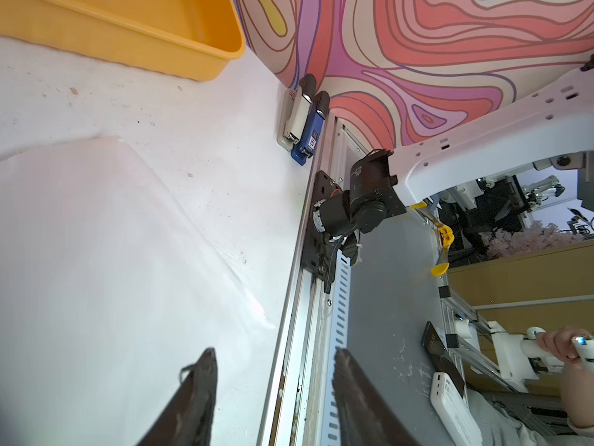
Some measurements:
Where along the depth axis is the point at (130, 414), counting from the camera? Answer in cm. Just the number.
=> 20.2
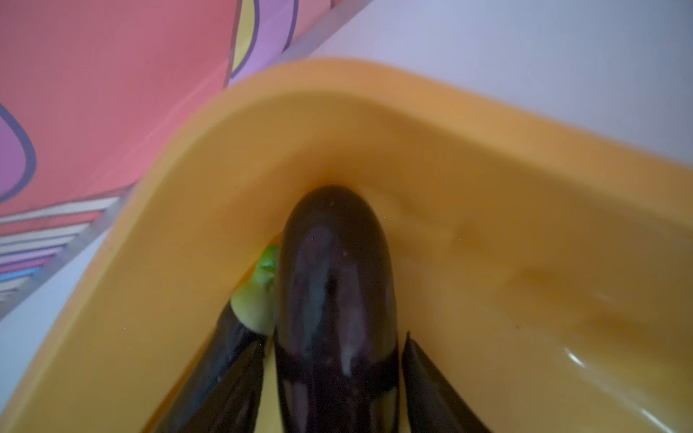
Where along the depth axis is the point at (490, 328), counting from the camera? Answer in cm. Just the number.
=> 9.0
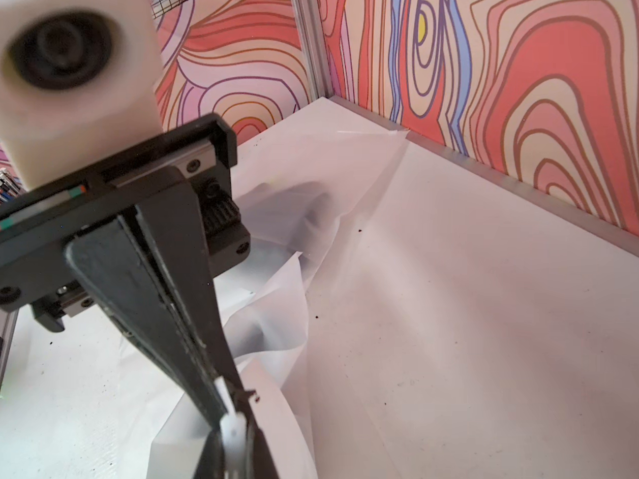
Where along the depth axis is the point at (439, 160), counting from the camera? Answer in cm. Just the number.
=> 52.3
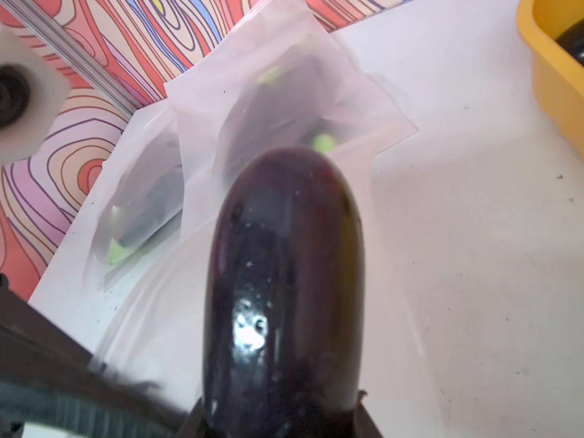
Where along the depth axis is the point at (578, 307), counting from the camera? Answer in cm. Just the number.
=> 17.1
